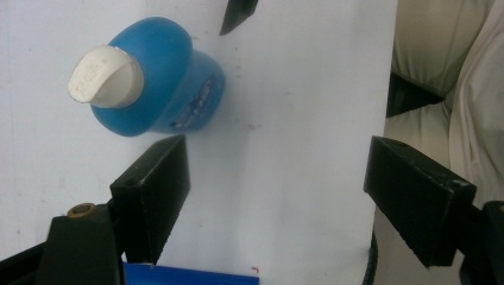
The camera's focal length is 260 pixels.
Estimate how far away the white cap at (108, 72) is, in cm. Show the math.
Physical size ≈ 3.2 cm
Endpoints: (99, 107), (116, 48)
Size in pixels = √((116 - 99)² + (107 - 48)²) = 61 px
Depth = focal length · physical size / size in pixels = 260 · 3.2 / 61 = 13.6 cm
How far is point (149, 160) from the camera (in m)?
0.08
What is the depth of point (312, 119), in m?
0.32
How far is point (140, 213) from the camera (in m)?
0.07
